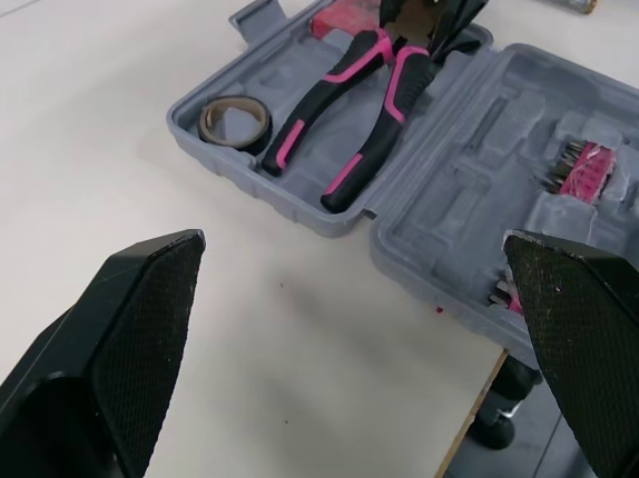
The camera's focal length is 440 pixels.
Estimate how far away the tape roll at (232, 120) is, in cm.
25.1
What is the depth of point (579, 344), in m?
0.074
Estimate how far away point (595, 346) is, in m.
0.069
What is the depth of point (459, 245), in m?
0.209
